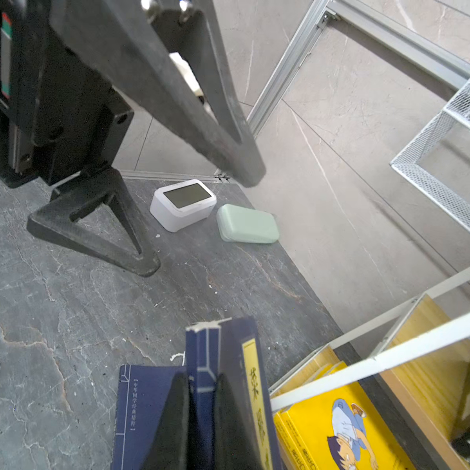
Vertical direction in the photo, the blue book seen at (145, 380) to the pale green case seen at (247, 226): up.
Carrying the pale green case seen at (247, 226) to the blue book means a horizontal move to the left in the frame.
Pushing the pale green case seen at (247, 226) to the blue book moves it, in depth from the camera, closer
